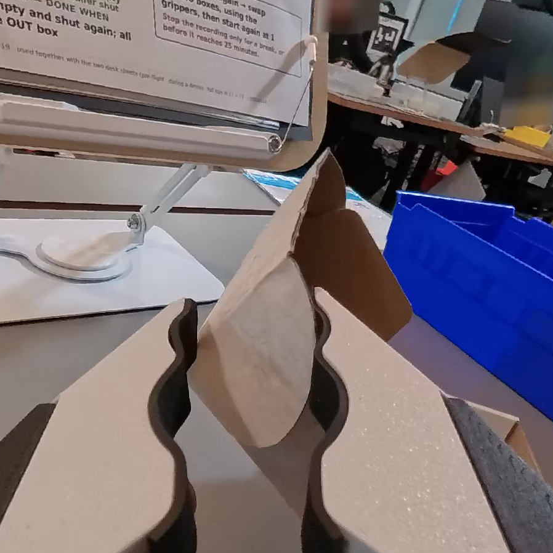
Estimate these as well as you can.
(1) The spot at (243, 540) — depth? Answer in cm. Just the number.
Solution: 22.5
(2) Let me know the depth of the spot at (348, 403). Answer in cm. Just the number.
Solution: 9.2
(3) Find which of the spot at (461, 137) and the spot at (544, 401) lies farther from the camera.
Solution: spot at (461, 137)
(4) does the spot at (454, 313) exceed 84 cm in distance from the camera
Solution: No.
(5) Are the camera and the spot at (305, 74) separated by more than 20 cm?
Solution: Yes.
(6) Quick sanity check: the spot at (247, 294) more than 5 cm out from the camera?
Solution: Yes.
